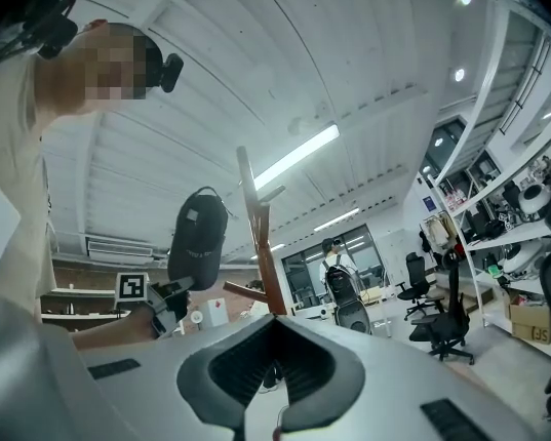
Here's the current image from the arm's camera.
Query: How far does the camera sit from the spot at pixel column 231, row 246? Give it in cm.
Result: approx. 431.0cm
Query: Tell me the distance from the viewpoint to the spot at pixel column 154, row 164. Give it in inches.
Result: approx. 58.9in
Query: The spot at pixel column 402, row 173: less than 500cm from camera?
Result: yes
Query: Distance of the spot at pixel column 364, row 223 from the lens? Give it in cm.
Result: approx. 464.2cm
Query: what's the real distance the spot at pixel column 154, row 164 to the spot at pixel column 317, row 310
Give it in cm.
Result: approx. 559.8cm
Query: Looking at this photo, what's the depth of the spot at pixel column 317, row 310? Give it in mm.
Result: approx. 4606mm
